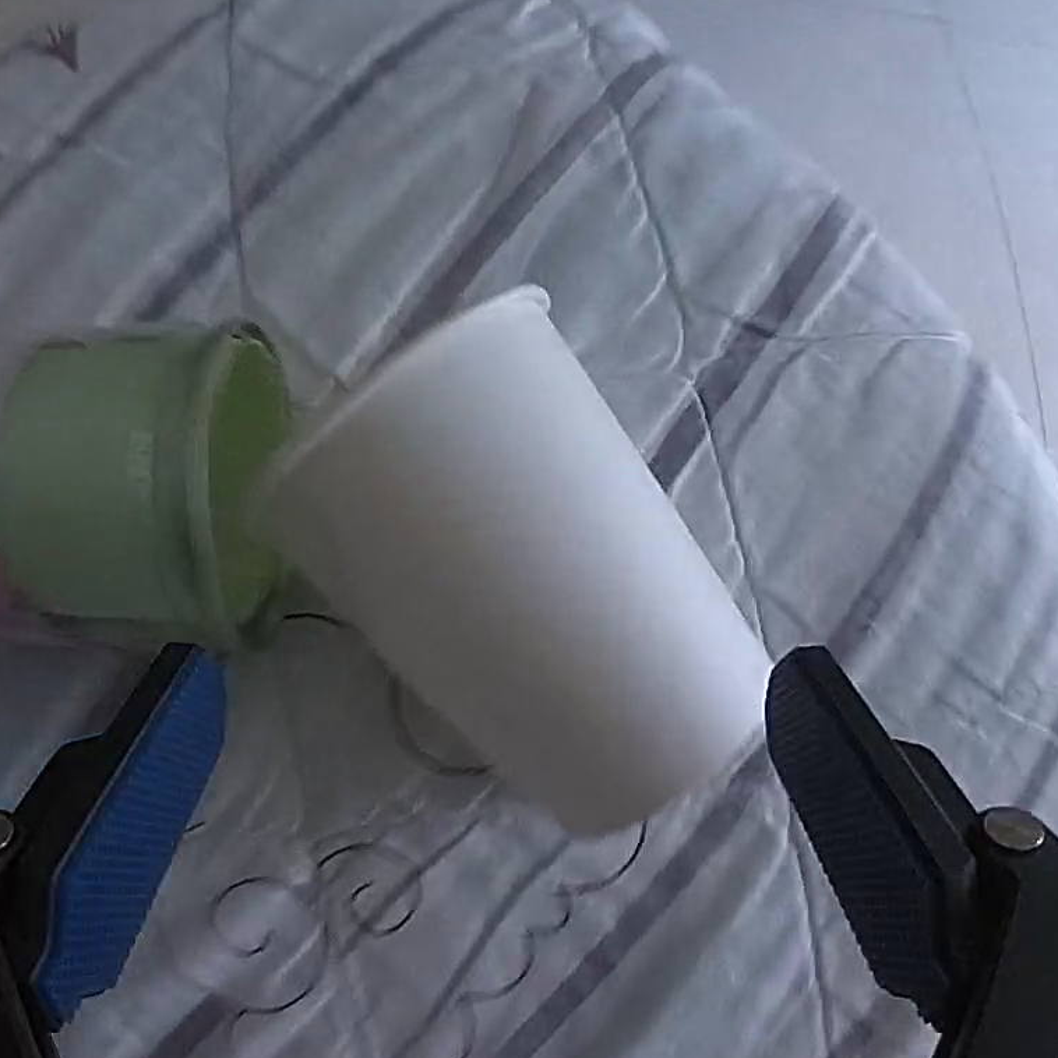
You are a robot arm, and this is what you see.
Q1. Given the striped cloth and the white paper cup at (472, 504), return the one farther from the camera.
A1. I think the striped cloth.

Q2. What's the actual width across the white paper cup at (472, 504)? In cm, please.
A2. My estimate is 5.9 cm.

Q3. Between the striped cloth at (409, 1033) and the white paper cup at (472, 504), how far is it? In cm, please.
A3. Around 13.3 cm, point to point.

